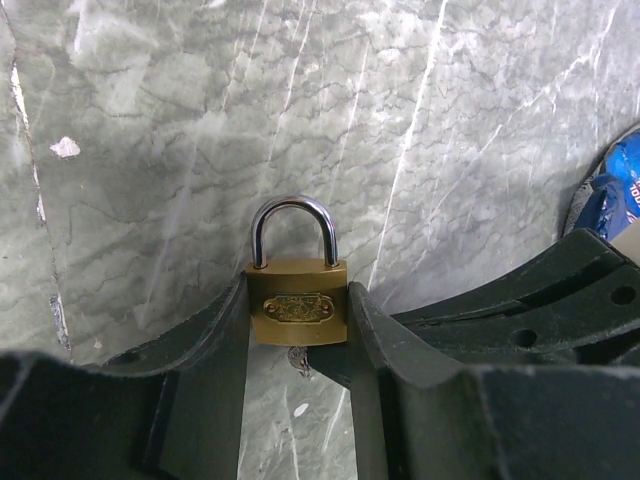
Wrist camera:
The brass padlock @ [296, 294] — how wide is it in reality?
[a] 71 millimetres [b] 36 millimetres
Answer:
b
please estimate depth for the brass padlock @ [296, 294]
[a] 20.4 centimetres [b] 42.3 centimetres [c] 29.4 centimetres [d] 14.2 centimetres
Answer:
d
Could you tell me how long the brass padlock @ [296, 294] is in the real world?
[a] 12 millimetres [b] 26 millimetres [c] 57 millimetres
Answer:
c
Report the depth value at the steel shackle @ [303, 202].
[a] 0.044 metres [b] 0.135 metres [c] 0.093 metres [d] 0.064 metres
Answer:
b
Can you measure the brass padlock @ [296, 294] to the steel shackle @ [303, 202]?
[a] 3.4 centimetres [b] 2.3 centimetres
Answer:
a
